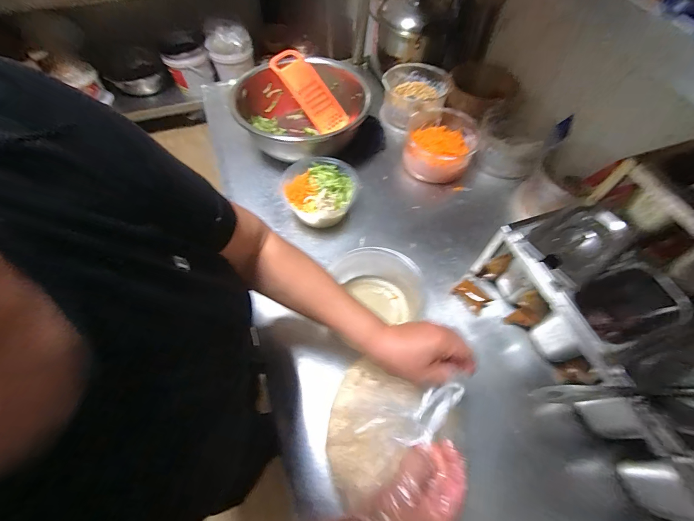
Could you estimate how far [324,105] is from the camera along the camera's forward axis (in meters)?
0.868

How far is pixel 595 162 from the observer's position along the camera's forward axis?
2.328 feet

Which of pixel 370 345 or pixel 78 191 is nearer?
pixel 370 345

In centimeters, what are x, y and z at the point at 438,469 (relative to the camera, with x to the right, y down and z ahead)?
(9.5, 21.6, 33.7)

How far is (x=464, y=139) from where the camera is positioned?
0.805 metres

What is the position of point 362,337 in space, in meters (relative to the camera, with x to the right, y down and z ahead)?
(0.019, 0.094, 0.398)

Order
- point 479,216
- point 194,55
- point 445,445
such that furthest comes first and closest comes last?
1. point 194,55
2. point 479,216
3. point 445,445

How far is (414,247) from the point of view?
0.704 metres

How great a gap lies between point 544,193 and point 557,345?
38.2 centimetres

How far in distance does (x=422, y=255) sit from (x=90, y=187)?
63.8 centimetres

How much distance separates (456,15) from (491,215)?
63.1 centimetres

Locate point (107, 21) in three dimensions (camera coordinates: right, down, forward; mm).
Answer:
(-1258, -1251, 1708)

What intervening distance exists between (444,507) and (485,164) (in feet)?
2.391

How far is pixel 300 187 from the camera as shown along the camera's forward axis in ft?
2.251

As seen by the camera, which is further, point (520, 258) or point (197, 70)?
point (197, 70)

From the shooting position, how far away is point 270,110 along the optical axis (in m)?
0.902

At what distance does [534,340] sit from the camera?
1.913 feet

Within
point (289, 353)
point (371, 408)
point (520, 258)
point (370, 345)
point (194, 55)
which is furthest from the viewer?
point (194, 55)

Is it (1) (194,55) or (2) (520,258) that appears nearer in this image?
(2) (520,258)

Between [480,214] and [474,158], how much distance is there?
15.8cm

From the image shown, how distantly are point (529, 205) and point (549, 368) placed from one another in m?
0.367

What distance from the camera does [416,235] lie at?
0.729 metres

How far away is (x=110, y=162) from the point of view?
62.2 cm
